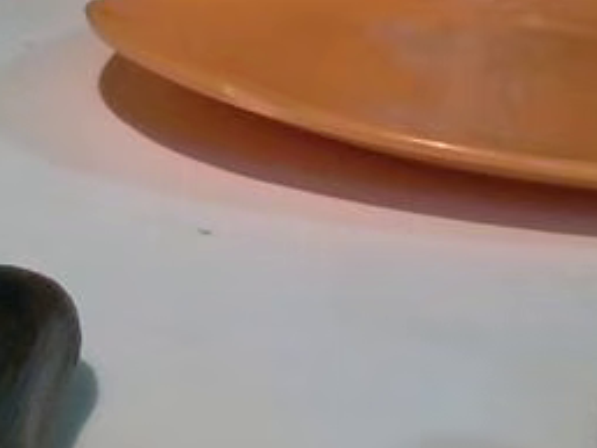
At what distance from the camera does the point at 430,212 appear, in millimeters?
Approximately 177 millimeters.

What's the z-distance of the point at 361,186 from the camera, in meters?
Roughly 0.187 meters.

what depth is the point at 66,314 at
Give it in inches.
It's about 3.9 inches away.

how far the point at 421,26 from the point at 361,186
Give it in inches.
About 5.5 inches.

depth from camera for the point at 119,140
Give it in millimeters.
Somewhere near 203 millimeters.

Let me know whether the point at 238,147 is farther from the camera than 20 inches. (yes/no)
No

